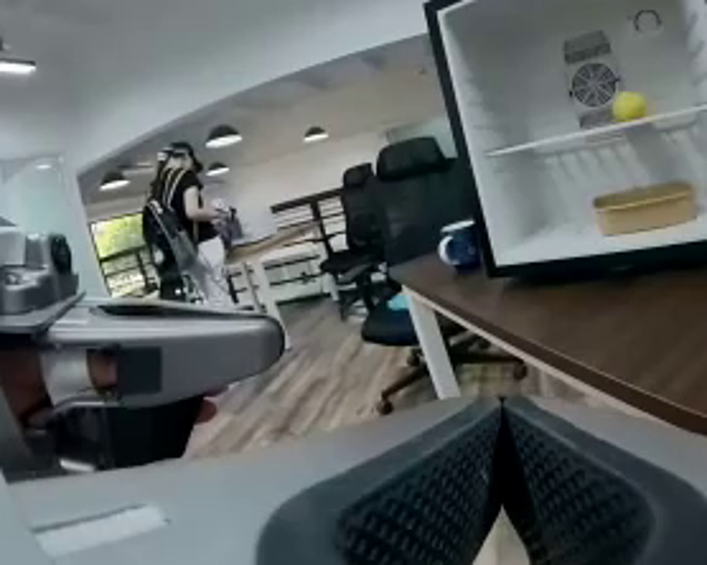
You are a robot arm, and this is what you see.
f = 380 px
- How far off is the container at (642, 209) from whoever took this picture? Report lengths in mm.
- Approximately 448 millimeters.
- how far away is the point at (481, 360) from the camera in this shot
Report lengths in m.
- Approximately 1.798 meters.
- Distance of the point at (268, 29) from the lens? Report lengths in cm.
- Approximately 311.1 centimeters.
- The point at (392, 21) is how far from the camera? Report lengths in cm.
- Approximately 285.1 centimeters.
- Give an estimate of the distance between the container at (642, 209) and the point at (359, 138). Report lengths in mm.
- Approximately 4143 millimeters.
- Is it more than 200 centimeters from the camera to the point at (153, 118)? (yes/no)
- Yes.
